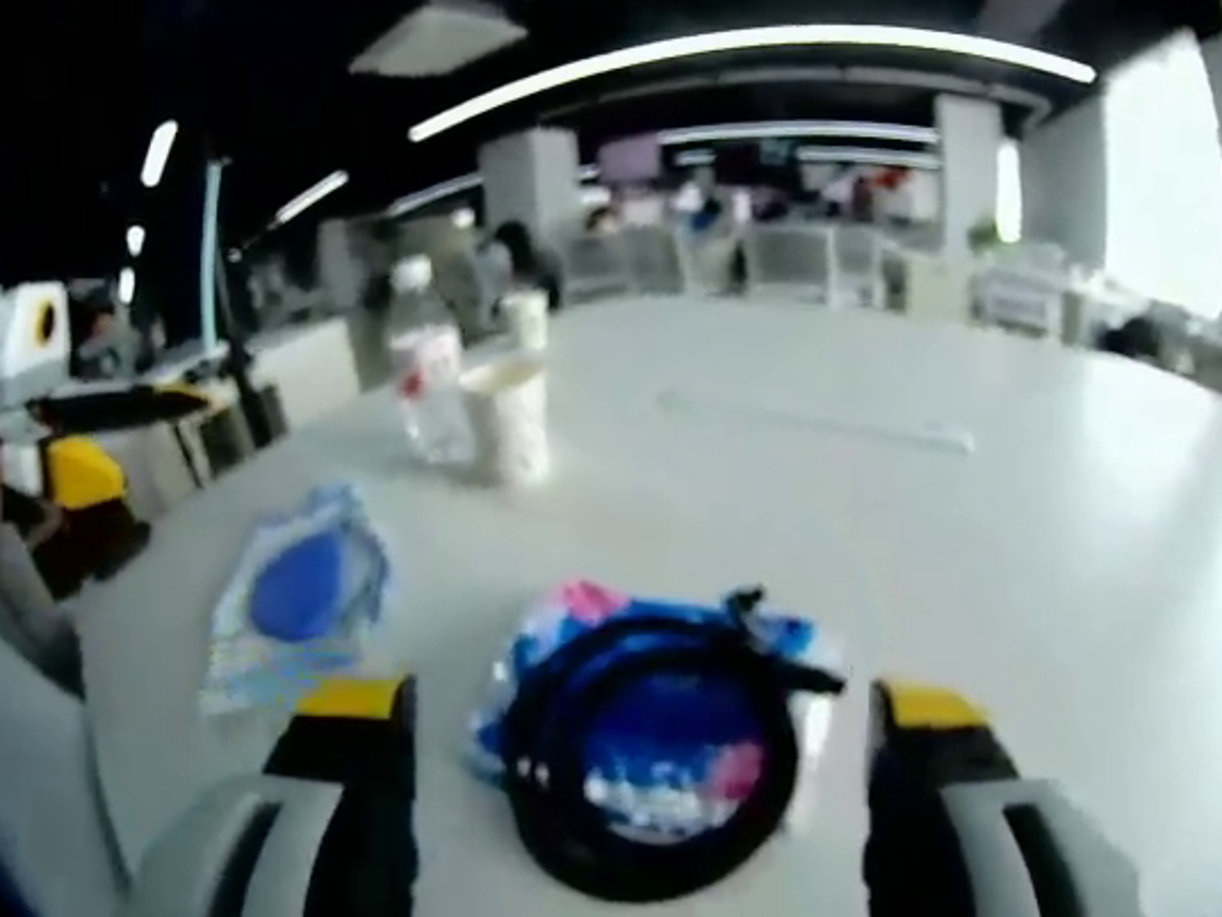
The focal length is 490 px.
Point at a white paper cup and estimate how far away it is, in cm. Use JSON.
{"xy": [504, 393], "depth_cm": 31.2}
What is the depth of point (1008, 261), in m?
2.008
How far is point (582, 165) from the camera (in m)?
4.779
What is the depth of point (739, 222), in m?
2.463
